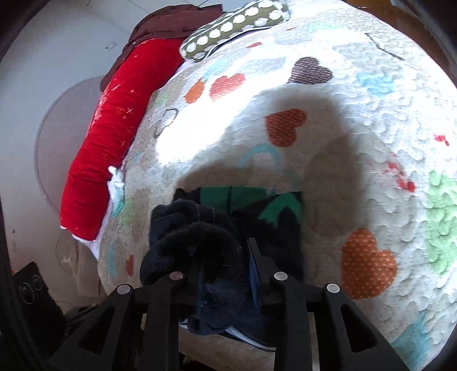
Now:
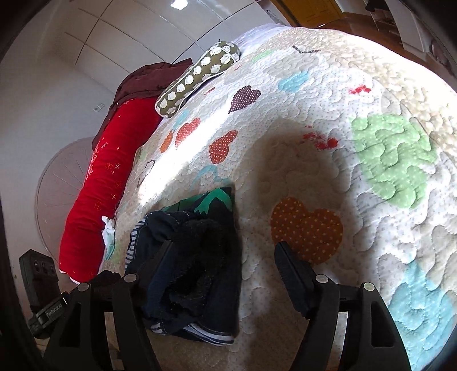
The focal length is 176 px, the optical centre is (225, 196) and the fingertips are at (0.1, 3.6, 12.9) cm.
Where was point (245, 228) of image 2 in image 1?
[316, 245]
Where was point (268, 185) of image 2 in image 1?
[347, 206]
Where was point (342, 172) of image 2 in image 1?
[411, 222]
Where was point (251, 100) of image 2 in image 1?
[321, 79]
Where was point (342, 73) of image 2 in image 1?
[429, 108]
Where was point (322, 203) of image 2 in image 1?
[389, 245]
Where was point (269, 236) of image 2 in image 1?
[338, 261]
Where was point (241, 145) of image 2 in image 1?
[313, 136]
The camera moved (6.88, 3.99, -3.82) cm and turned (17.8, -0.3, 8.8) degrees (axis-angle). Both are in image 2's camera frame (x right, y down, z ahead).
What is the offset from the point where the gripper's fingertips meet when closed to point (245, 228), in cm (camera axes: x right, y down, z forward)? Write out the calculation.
In image 1: (316, 245)
Lens distortion: too large to triangulate
Depth ≈ 15.3 cm
Right of the camera = (x - centre x) · depth / focal length = (245 - 225) · 15.3 / 176 = 1.7 cm
Down from the camera = (y - centre y) · depth / focal length = (228 - 196) · 15.3 / 176 = 2.8 cm
From the fingertips = (right, down, depth) - fingertips = (1.7, 2.8, 15.3) - (0.1, 3.6, 12.9) = (1.6, -0.8, 2.4) cm
Between the fingers? no
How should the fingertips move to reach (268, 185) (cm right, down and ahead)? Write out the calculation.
In image 1: (347, 206)
Lens distortion: too large to triangulate
Depth ≈ 15.6 cm
Right of the camera = (x - centre x) · depth / focal length = (268 - 225) · 15.6 / 176 = 3.8 cm
Down from the camera = (y - centre y) · depth / focal length = (185 - 196) · 15.6 / 176 = -1.0 cm
From the fingertips = (right, down, depth) - fingertips = (3.8, -1.0, 15.6) - (0.1, 3.6, 12.9) = (3.7, -4.6, 2.7) cm
Between the fingers? no
